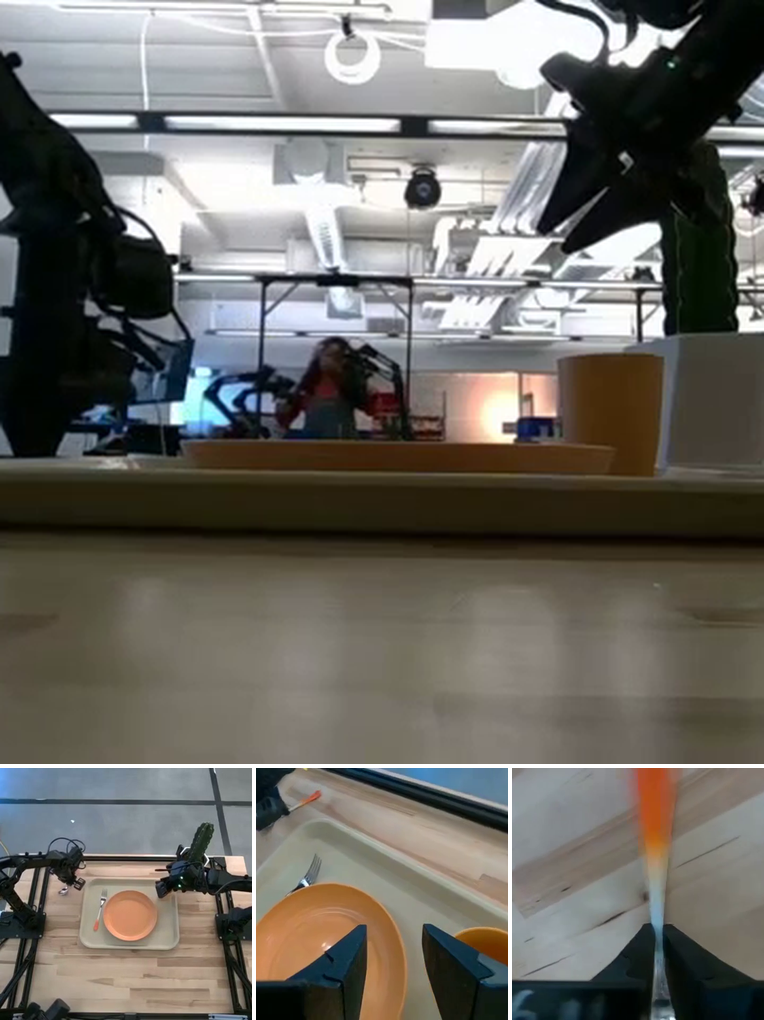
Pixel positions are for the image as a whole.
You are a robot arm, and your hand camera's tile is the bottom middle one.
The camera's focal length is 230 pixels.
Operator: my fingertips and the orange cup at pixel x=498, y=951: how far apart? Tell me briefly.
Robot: I'd put it at 0.12m.
